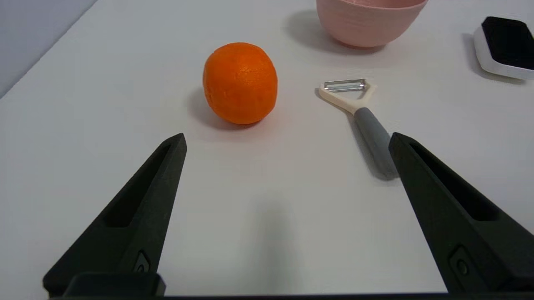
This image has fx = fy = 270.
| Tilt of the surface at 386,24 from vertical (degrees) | 18 |
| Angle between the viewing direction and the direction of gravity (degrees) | 40 |
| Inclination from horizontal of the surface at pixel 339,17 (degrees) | 75 |
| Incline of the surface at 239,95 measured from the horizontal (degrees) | 73 |
